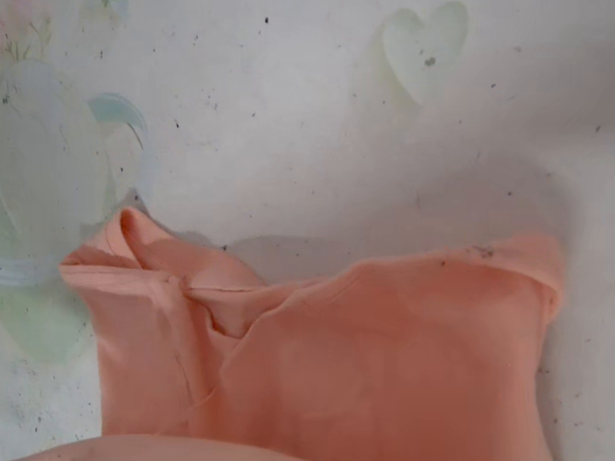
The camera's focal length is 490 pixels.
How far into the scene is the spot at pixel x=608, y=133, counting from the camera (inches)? 6.0
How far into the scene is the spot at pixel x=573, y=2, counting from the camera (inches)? 6.2
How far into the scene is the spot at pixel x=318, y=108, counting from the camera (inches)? 8.5
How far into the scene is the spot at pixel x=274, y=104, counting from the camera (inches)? 9.1
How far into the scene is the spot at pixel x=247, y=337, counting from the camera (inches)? 9.1
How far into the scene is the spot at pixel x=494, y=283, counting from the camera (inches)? 6.5
